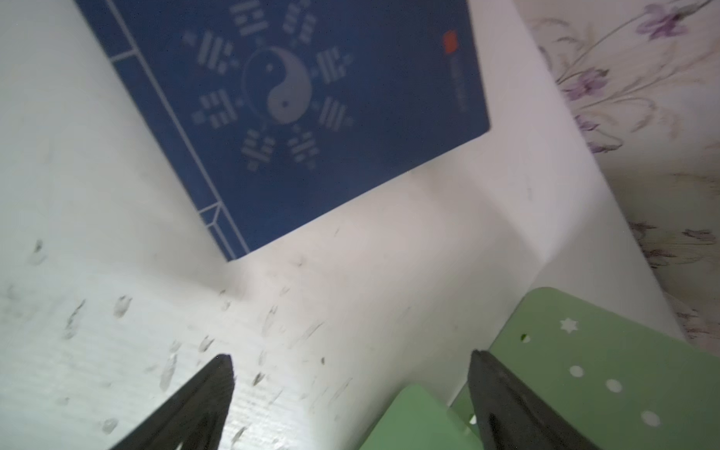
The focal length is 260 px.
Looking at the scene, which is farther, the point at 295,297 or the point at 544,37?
the point at 544,37

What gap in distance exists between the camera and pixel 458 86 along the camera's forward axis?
0.116 meters

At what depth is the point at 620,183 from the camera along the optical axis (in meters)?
0.240

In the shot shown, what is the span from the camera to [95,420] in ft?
0.337

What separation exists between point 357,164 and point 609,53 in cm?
18.1

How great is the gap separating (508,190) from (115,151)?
0.197 meters

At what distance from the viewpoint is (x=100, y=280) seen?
9.4cm

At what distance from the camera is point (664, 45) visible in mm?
149

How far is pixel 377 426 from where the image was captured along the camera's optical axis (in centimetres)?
15.4

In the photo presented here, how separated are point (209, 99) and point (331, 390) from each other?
14.2 centimetres

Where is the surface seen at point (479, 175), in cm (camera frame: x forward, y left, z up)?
(15.7, -7.1, 2.8)

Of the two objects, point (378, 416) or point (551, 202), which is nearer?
point (378, 416)

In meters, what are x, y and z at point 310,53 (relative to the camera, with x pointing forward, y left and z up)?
(0.096, 0.019, 0.060)

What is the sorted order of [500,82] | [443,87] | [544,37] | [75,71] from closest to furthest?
[75,71]
[443,87]
[500,82]
[544,37]

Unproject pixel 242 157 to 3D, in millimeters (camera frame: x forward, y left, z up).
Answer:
(96, 44, 23)

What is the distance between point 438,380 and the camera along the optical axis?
177 millimetres

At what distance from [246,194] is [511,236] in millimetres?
166

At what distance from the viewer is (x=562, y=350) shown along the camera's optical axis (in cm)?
16.2

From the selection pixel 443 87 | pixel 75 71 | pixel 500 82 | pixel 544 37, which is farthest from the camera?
pixel 544 37

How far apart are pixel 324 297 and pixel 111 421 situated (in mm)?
96

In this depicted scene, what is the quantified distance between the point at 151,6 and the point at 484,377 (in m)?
0.153

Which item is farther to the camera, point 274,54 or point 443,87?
point 443,87

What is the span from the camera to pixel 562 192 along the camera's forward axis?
191 millimetres
